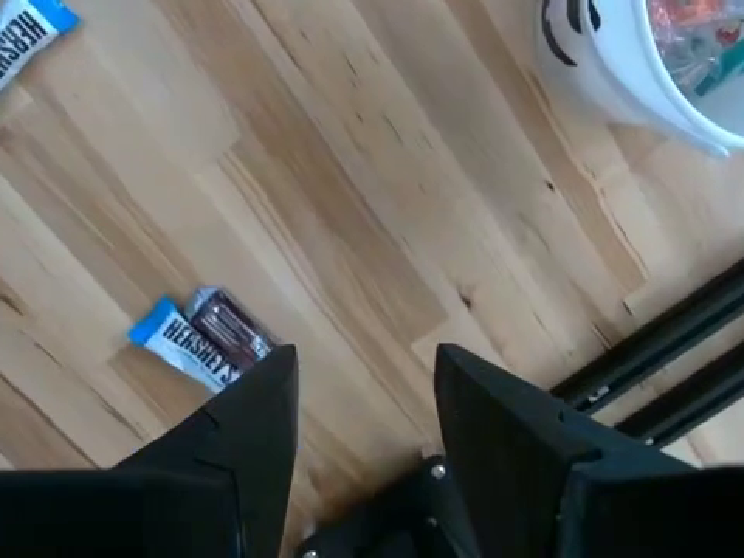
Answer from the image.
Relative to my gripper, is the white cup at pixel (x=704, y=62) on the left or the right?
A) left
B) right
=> B) right
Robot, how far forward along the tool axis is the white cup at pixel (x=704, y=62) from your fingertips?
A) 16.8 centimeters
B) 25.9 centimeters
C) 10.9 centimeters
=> A) 16.8 centimeters
